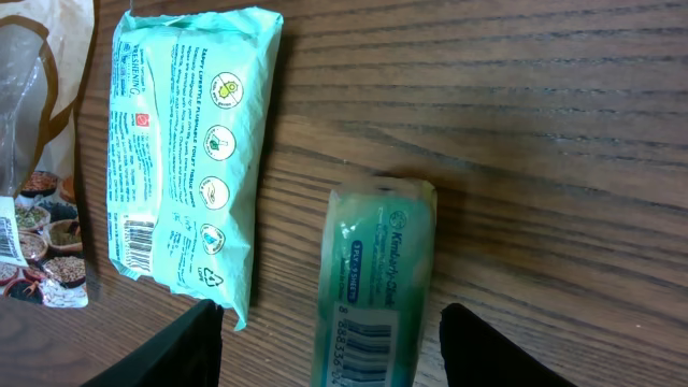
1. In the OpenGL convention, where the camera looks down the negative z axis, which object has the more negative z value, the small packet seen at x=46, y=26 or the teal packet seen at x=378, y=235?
The small packet
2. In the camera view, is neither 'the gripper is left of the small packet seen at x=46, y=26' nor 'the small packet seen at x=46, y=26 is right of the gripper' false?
No
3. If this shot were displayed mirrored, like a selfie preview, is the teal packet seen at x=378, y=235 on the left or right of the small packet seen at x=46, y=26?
Left
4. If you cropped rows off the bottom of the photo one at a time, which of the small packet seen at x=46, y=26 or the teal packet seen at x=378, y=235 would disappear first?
The teal packet
